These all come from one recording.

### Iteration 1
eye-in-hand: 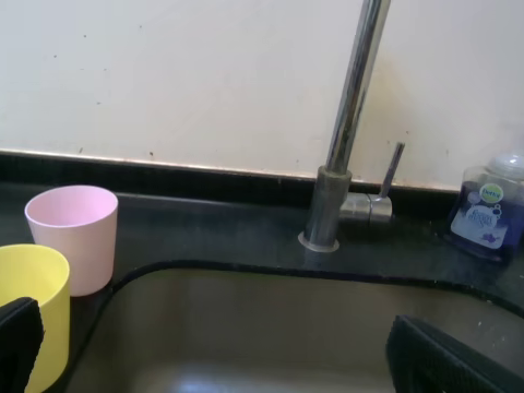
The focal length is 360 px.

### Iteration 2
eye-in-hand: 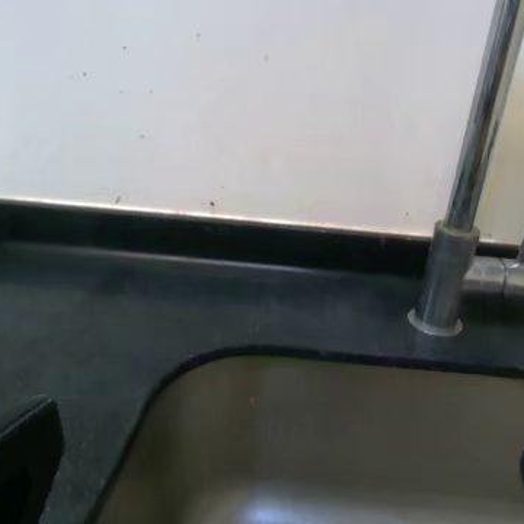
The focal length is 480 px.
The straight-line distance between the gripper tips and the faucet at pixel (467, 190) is 29.7 cm.
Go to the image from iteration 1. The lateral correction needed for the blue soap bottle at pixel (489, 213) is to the right.
